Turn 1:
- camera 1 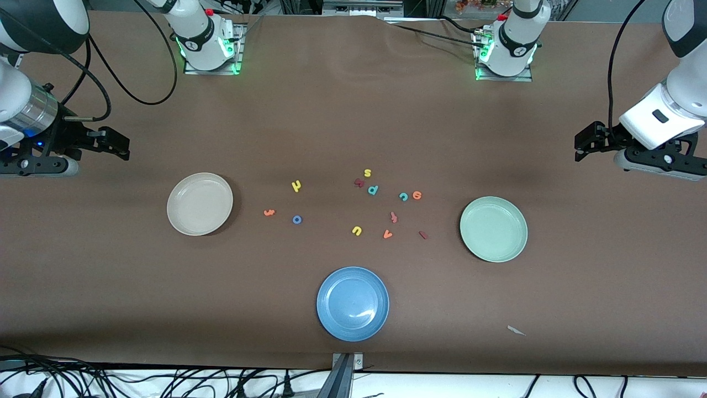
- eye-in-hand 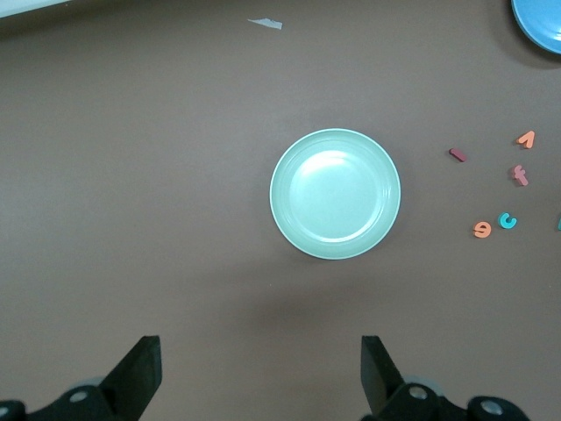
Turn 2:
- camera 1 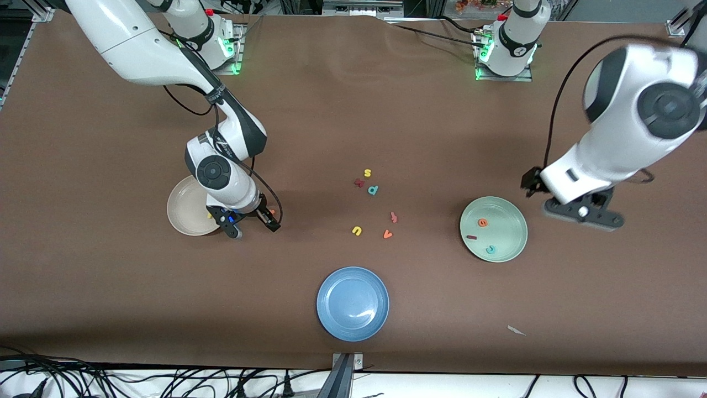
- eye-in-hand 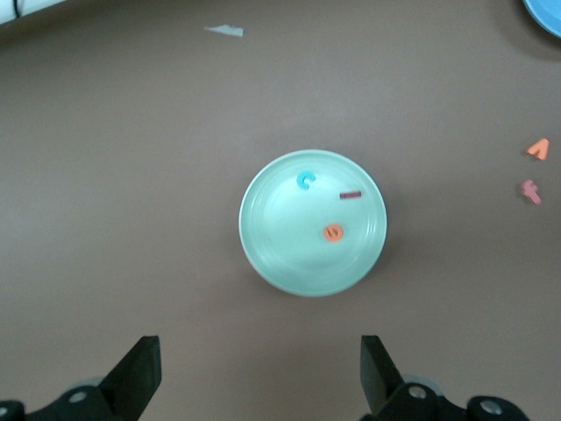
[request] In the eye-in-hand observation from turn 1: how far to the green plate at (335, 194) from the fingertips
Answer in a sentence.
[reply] The gap is 38.9 cm.
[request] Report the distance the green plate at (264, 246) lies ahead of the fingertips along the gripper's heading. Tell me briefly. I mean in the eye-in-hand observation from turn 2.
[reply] Something like 31.5 cm.
